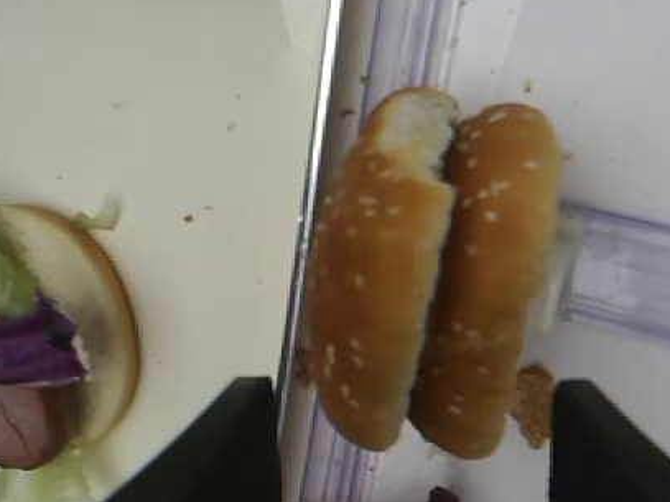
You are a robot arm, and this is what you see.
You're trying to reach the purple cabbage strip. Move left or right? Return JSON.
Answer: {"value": "left"}
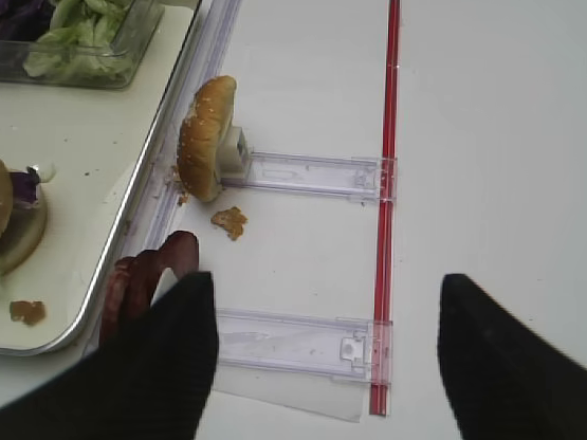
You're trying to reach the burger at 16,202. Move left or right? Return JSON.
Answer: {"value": "left"}
